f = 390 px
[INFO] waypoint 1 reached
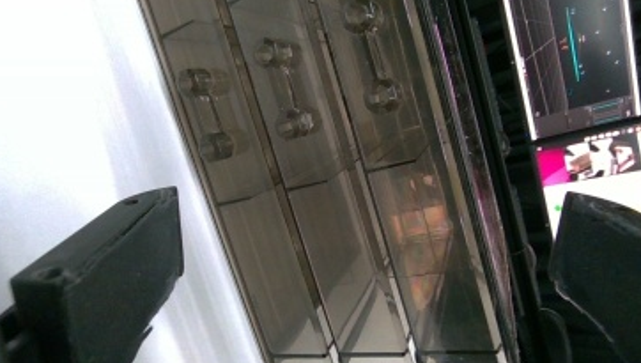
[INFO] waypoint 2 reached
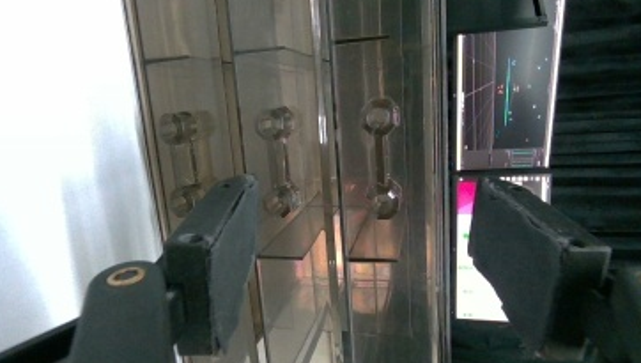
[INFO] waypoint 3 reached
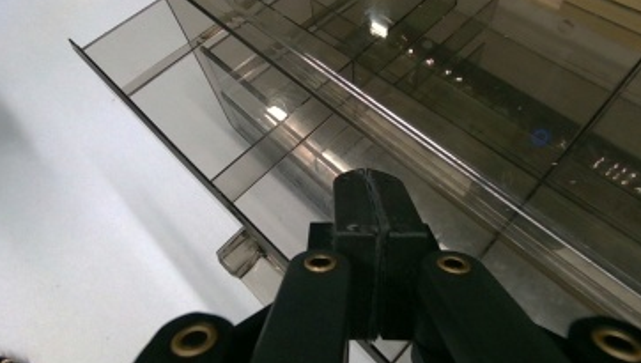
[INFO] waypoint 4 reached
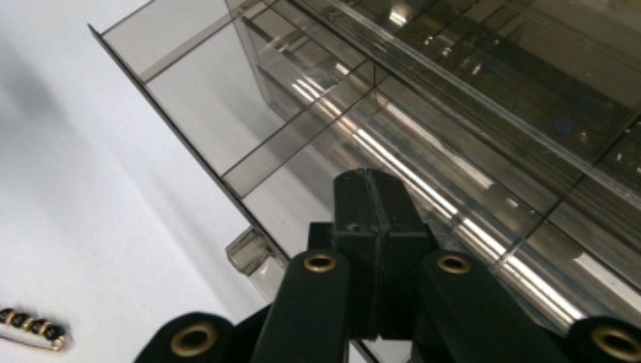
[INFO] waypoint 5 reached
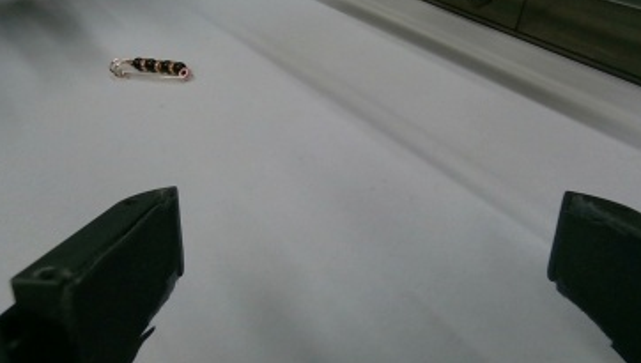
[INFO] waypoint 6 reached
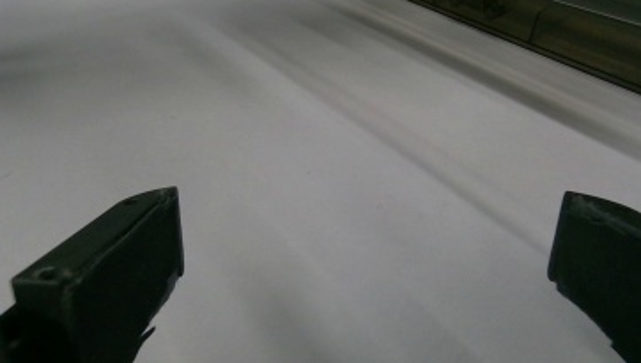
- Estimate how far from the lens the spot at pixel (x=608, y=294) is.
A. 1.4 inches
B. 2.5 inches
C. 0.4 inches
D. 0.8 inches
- B
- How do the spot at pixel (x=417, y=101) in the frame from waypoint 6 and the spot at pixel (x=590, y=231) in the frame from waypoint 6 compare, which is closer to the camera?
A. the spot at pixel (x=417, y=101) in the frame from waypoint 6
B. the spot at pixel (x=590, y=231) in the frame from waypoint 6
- B
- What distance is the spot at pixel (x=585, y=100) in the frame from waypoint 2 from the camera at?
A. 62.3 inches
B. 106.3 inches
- A
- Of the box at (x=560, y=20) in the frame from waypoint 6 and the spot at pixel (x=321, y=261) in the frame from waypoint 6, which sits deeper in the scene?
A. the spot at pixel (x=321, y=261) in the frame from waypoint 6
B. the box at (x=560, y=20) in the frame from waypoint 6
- B
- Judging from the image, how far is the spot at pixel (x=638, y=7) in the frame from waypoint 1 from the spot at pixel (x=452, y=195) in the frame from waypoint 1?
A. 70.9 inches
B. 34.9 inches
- A
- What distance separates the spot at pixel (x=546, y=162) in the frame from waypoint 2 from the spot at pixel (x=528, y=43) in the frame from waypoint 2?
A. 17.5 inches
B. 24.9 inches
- A
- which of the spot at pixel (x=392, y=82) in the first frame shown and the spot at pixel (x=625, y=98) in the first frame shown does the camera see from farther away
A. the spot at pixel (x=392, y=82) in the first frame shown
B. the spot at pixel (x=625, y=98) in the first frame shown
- B
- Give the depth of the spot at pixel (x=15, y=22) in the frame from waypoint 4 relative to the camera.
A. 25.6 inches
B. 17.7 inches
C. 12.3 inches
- C
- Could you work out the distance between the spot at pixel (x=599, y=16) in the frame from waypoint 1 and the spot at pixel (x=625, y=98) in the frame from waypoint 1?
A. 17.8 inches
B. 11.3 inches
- B
